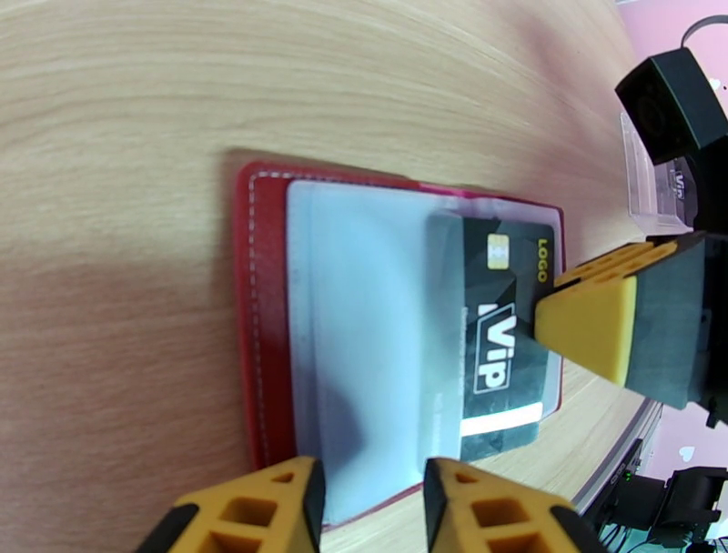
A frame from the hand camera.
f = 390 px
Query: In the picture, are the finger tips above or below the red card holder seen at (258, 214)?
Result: Below.
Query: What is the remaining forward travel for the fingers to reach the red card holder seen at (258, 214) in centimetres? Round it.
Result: 2 centimeters.
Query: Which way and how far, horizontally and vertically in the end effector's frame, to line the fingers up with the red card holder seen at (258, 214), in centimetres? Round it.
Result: 3 centimeters to the left; 6 centimeters up.
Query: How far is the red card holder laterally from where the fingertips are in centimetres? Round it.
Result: 3 centimeters to the left.
